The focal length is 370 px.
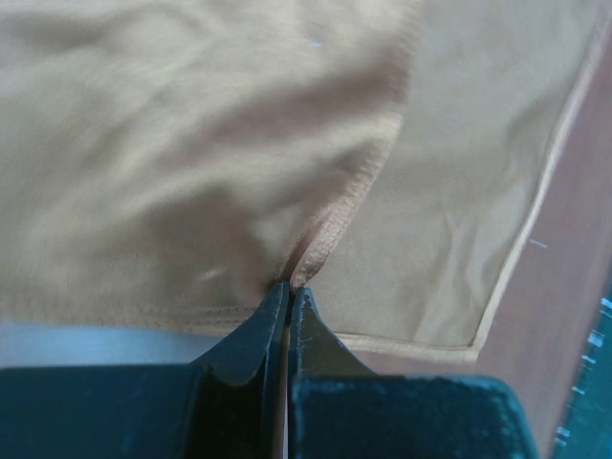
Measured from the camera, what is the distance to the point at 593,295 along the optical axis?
8.70 inches

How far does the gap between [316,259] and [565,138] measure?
0.138m

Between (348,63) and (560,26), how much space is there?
0.335ft

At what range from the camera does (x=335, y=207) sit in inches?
6.12

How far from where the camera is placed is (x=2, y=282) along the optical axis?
120 millimetres

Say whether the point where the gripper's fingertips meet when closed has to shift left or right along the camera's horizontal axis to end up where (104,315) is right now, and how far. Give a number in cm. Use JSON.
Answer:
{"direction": "left", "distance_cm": 6.6}

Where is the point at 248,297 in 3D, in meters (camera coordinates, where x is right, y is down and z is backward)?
(-0.025, 0.026, -0.148)

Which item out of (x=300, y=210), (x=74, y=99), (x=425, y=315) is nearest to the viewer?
(x=74, y=99)

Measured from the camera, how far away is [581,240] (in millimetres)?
205

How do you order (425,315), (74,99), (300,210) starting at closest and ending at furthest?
(74,99) < (300,210) < (425,315)

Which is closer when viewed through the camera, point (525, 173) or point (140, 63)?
point (140, 63)

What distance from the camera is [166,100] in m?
0.128

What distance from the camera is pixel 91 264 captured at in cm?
13.0

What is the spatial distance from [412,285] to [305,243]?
56 millimetres

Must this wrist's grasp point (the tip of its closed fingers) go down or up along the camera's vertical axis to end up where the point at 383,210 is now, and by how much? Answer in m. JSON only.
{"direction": "up", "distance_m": 0.034}

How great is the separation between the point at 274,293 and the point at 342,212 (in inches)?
1.86

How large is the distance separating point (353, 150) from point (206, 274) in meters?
0.076

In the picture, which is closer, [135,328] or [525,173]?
[135,328]

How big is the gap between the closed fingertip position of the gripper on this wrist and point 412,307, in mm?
62

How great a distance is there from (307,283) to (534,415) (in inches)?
7.31

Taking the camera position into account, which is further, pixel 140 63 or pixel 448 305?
pixel 448 305

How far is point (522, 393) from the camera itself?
0.728 ft

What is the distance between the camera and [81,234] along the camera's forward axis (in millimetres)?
127

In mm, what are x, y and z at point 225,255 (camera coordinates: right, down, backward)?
(-34, 9, -144)

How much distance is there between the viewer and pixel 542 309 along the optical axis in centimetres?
20.8

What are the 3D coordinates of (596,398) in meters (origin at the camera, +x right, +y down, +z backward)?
(0.191, 0.111, -0.248)

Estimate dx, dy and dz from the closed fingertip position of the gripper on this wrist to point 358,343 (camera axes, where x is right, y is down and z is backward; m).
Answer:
(0.029, 0.026, -0.021)
